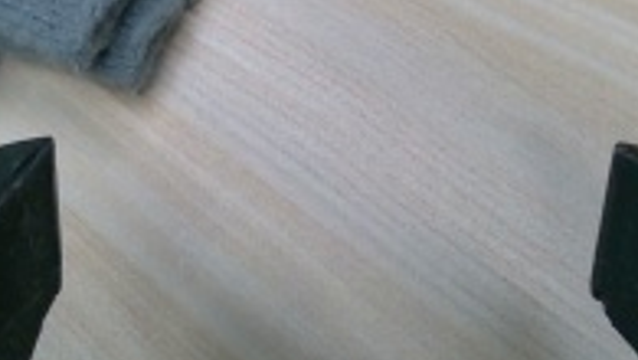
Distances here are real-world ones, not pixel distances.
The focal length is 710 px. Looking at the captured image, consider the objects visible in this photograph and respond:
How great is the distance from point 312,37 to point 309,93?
0.013 meters

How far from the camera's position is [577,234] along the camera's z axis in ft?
0.428

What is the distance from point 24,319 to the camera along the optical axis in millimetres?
80

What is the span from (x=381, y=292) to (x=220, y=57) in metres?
0.059

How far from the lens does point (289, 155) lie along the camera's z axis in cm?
13.9

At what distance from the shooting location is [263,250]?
0.132m

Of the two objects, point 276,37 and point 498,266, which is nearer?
point 498,266

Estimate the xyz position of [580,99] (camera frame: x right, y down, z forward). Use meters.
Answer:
(0.050, -0.016, 0.140)

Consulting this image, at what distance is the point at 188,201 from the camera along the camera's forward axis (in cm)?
13.6

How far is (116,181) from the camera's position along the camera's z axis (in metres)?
0.138

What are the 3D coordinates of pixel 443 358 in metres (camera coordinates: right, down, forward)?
(0.020, 0.029, 0.123)

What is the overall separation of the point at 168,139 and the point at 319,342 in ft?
0.163

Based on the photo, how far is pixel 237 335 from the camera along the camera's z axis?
0.126 m

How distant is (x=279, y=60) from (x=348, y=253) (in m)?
0.044

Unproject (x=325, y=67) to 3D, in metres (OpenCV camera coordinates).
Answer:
(0.001, -0.023, 0.146)

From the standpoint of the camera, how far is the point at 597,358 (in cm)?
12.2

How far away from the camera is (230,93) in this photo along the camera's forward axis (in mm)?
145

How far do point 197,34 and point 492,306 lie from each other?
0.264 ft
